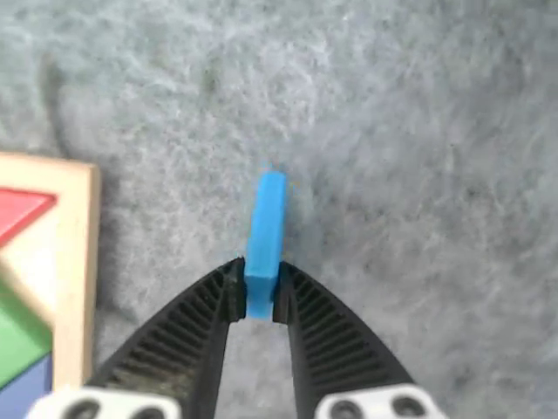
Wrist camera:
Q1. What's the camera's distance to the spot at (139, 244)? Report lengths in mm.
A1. In camera coordinates, the spot at (139, 244) has a depth of 136 mm.

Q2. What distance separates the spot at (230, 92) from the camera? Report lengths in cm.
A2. From where the picture was taken, the spot at (230, 92) is about 12.6 cm away.

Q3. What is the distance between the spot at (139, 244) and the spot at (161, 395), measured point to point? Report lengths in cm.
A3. The real-world distance between the spot at (139, 244) and the spot at (161, 395) is approximately 6.9 cm.

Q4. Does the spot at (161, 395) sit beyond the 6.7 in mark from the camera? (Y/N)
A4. N

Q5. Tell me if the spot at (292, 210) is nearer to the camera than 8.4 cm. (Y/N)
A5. N

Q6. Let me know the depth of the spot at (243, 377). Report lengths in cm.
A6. The camera is separated from the spot at (243, 377) by 14.7 cm.

